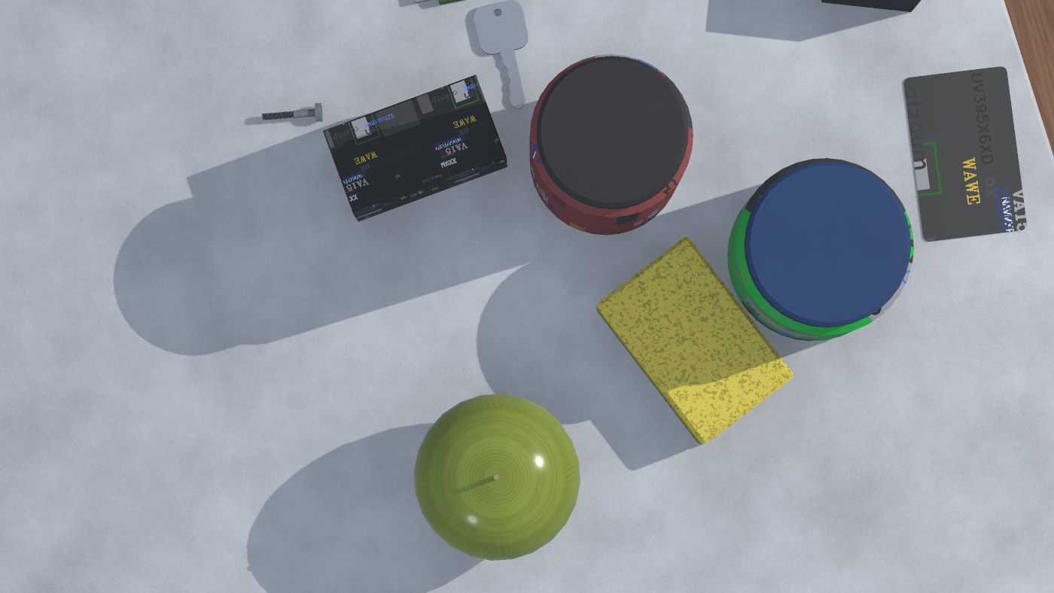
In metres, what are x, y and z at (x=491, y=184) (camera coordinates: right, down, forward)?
(-0.018, -0.058, 1.693)

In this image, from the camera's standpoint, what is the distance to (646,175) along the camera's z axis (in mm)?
1547

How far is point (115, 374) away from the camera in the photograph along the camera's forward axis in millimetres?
1688

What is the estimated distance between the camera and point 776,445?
1686mm

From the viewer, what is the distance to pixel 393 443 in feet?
5.530

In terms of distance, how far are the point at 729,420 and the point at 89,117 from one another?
0.367 metres

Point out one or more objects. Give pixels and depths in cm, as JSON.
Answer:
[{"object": "box", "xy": [415, 148], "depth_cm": 164.3}, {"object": "jar", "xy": [609, 144], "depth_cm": 154.8}]

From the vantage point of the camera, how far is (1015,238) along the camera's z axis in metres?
1.691

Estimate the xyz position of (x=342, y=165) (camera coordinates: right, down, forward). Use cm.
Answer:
(-9.3, -6.6, 164.3)

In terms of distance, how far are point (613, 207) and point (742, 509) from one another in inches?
8.49

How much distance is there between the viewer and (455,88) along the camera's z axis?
164.5 centimetres

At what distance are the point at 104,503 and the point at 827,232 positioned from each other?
400 millimetres

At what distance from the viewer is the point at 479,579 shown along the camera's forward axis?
5.518 ft

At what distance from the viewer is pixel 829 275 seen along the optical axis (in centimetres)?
159.2

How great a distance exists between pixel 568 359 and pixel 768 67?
0.603ft
